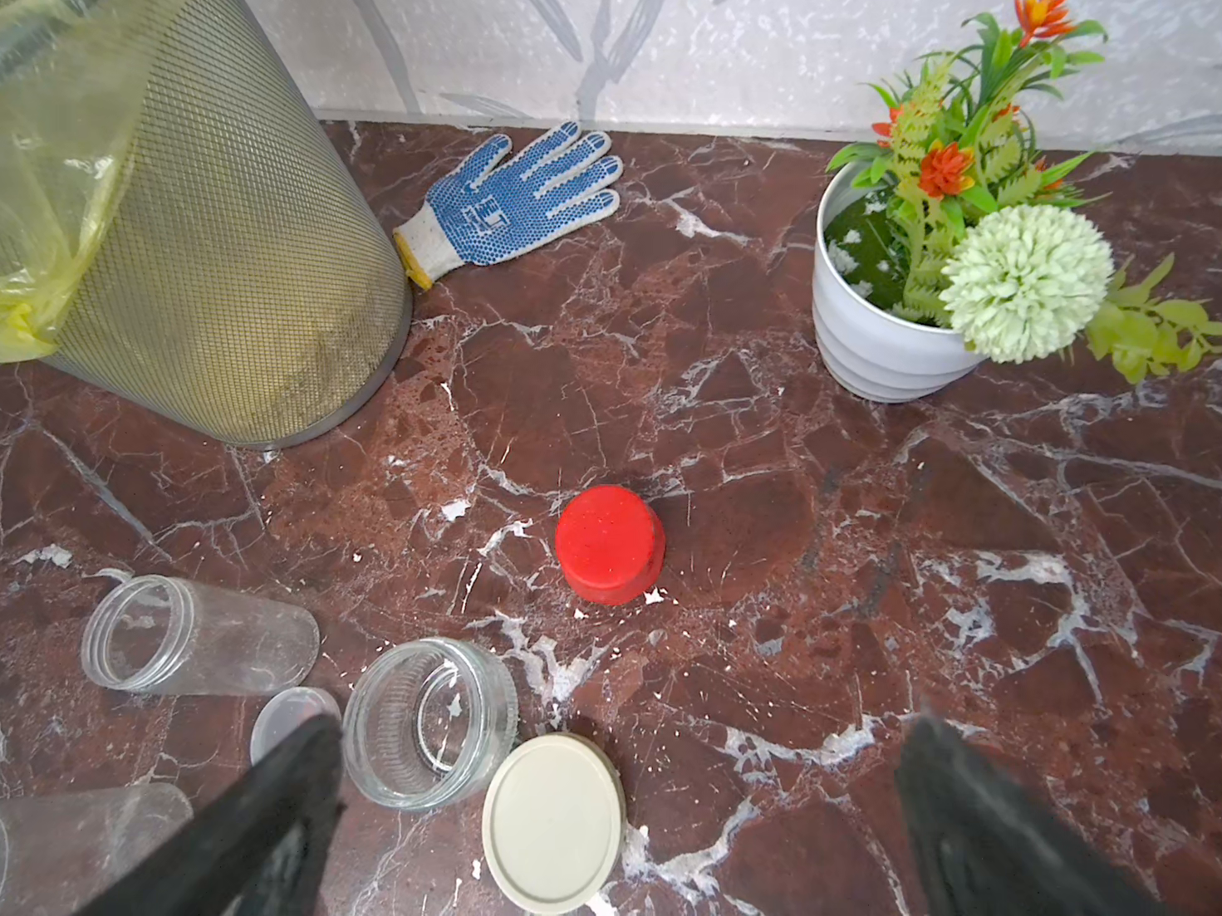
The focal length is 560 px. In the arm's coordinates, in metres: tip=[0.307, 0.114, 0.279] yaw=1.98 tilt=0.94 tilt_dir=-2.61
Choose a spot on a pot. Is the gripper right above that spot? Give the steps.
Pot: at (892, 360)
Going straight down, the gripper lands at: (692, 732)
Gap right in the picture ≈ 0.128 m
Gap up in the picture ≈ 0.180 m
Picture right, in the arm's axes = (cos(yaw), sin(yaw)) = (cos(1.98), sin(1.98)) = (-0.398, 0.917)
Picture up, in the arm's axes = (-sin(yaw), cos(yaw)) = (-0.917, -0.398)
Move = gap right × picture right + gap up × picture up = 0.128 × (-0.398, 0.917) + 0.180 × (-0.917, -0.398) = (-0.216, 0.046) m
Target = tip + move = (0.307, 0.114) + (-0.216, 0.046) = (0.091, 0.160) m
Length of the move = √((-0.216)² + 0.046²) = 0.221 m
Lined up (within 0.02 m)? 0.221 ≥ 0.02, so no
